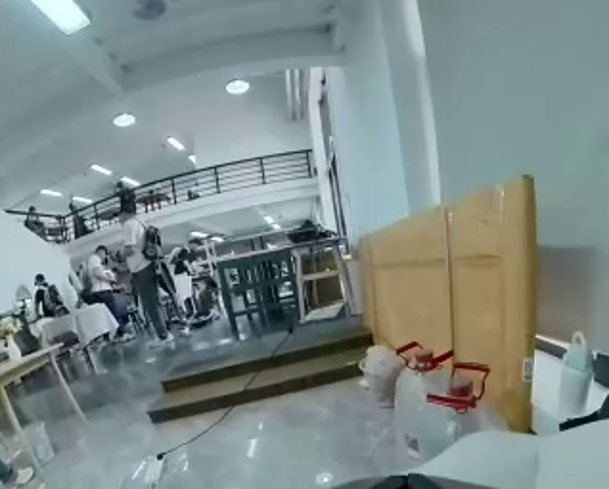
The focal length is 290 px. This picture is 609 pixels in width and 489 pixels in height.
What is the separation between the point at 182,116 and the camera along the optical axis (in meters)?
7.21

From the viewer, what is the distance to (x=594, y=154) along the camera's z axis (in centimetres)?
53.7

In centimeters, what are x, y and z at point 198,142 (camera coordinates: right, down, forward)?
(-263.3, -251.7, 758.9)

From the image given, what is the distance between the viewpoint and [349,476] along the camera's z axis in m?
0.93

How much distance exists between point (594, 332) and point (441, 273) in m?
0.59

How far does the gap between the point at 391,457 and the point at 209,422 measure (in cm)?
127.0

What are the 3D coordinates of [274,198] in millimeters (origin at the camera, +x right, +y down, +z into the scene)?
(-772, -1187, 8058)

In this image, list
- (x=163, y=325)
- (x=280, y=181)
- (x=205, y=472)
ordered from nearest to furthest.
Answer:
1. (x=205, y=472)
2. (x=163, y=325)
3. (x=280, y=181)

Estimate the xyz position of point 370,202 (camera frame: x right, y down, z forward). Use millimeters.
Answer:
(483, -331, 2234)

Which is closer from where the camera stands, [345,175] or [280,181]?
[345,175]

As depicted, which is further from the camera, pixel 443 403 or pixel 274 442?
pixel 274 442

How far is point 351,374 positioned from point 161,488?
53.87 inches

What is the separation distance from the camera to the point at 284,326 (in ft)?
9.81

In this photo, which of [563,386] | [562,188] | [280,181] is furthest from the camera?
[280,181]

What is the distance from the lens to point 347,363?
1.96 metres

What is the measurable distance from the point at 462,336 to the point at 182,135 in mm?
8023

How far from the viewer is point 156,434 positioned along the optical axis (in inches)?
66.88

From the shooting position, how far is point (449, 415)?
542 mm

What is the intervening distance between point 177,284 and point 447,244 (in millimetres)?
5298

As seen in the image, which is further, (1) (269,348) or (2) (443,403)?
(1) (269,348)

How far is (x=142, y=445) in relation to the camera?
1580 millimetres

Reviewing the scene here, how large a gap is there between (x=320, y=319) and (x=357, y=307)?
0.43 m

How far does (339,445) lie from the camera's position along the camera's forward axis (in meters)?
1.15
